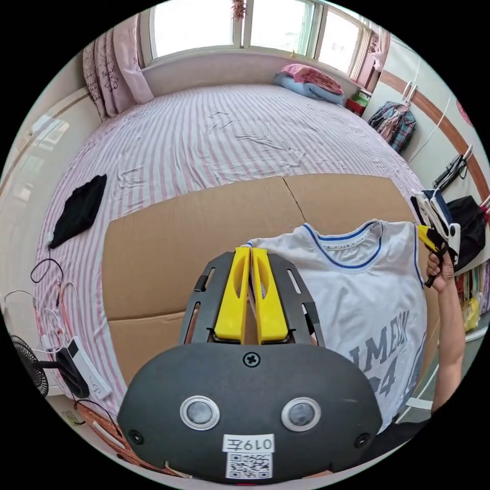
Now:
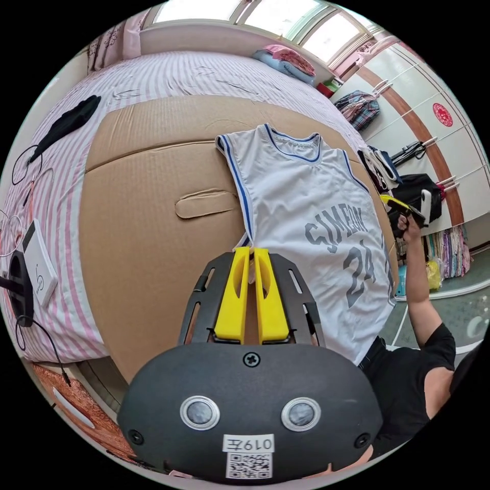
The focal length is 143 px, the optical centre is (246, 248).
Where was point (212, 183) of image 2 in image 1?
hidden
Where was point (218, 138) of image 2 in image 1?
hidden
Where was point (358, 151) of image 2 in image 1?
[411, 198]
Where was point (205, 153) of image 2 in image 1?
hidden
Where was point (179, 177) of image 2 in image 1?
hidden
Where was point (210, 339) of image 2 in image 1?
on the gripper
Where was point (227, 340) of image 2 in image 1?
on the gripper
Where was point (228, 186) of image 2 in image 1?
hidden
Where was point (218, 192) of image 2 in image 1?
hidden
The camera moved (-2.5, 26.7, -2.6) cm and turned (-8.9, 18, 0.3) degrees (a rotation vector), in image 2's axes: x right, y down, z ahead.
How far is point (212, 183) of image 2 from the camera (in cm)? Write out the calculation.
Same point in image 1: hidden, so can't triangulate
Depth ≈ 22.0 cm
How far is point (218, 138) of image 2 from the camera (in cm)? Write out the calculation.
Same point in image 1: hidden, so can't triangulate
Depth ≈ 22.7 cm
